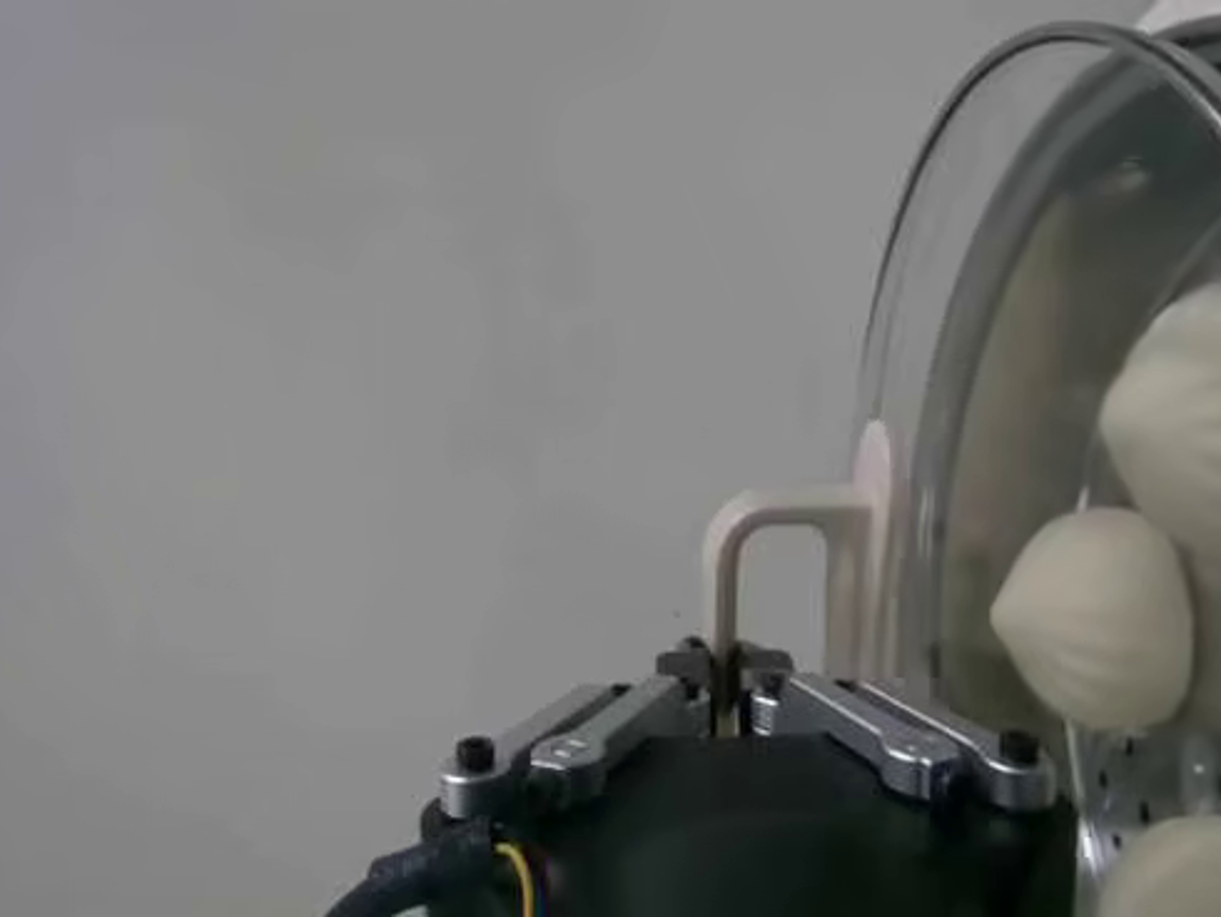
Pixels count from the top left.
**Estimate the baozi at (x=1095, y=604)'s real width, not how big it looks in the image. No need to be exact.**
65 mm

